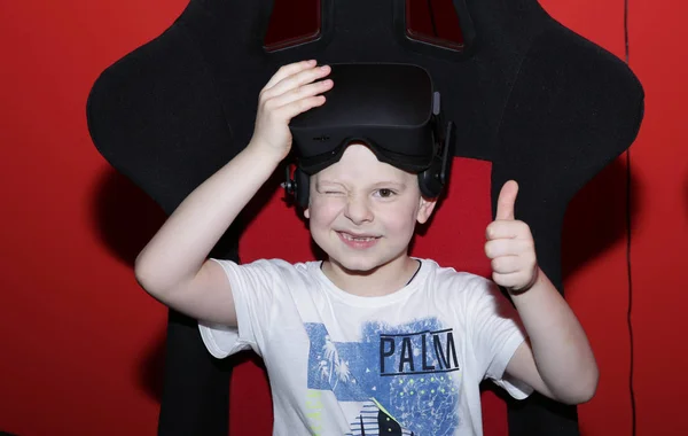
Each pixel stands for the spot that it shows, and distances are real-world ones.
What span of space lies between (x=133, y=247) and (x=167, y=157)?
2.11 ft

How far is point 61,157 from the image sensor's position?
1.74m

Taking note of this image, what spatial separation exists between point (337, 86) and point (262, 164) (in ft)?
0.50

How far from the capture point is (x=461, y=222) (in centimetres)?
133

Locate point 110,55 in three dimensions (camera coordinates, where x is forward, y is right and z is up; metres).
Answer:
(1.67, -0.46, 0.32)

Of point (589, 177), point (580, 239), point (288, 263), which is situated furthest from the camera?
point (580, 239)

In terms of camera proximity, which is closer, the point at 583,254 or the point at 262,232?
the point at 262,232

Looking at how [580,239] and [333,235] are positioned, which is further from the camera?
[580,239]

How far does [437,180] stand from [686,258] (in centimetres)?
77

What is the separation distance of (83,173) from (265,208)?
22.7 inches

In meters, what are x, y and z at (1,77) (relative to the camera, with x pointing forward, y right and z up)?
(1.71, -0.70, 0.29)

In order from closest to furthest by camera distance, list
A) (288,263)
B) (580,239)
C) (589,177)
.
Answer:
(589,177), (288,263), (580,239)

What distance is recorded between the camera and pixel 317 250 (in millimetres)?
1379

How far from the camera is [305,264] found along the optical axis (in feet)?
4.37

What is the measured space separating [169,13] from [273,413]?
80 cm

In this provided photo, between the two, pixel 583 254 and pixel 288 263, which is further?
pixel 583 254

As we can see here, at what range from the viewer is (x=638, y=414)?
5.93ft

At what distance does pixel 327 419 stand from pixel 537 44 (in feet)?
2.00

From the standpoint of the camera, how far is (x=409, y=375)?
1205 millimetres

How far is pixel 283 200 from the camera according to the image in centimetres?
135

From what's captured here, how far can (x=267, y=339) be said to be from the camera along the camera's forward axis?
1.22 metres

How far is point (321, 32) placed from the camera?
130cm

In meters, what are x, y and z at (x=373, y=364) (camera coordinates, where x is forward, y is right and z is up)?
(1.21, 0.04, -0.21)
